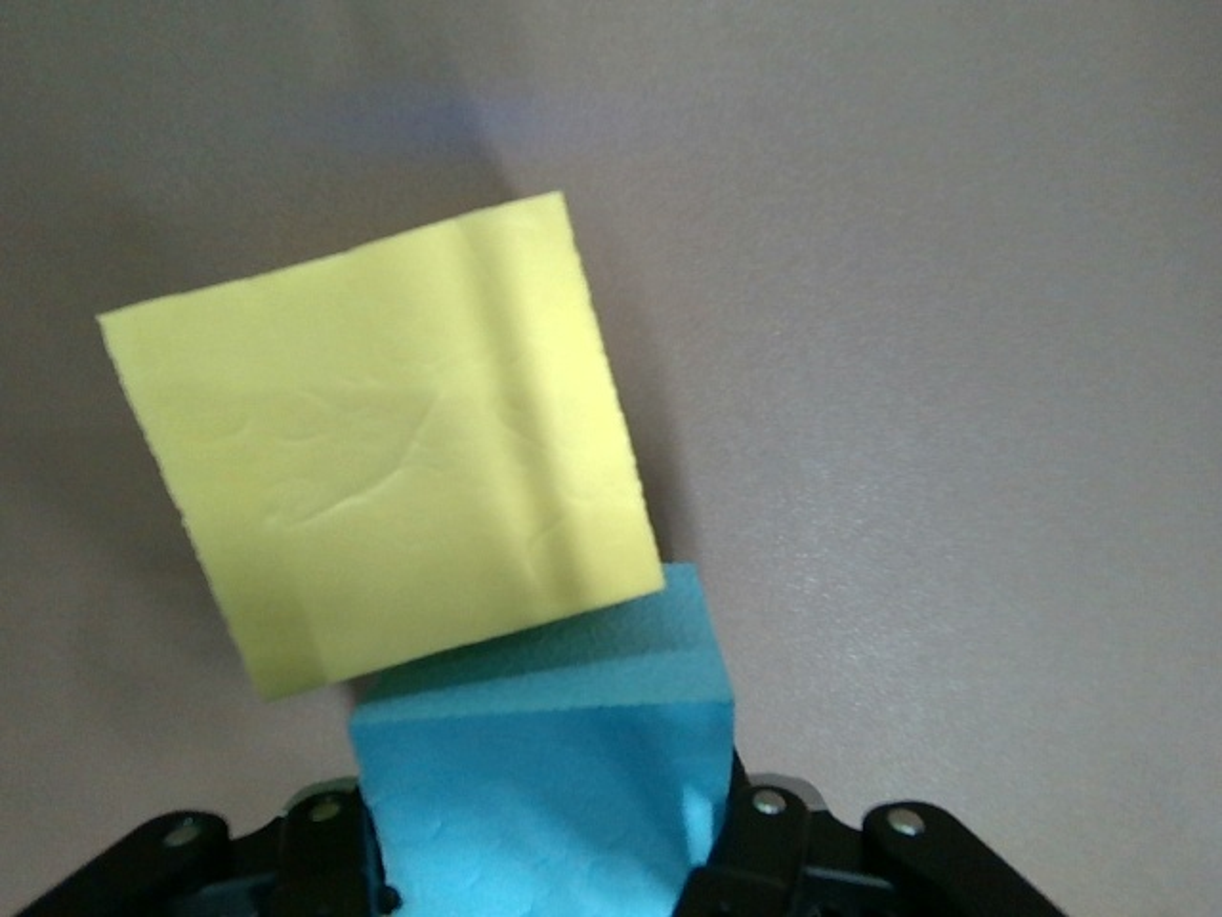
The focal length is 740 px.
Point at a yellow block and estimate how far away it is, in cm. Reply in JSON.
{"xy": [384, 425], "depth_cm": 10.2}
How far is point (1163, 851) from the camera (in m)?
0.199
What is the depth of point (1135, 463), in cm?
17.5
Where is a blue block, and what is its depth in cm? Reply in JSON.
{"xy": [545, 765], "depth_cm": 11.2}
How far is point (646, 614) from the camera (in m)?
0.140
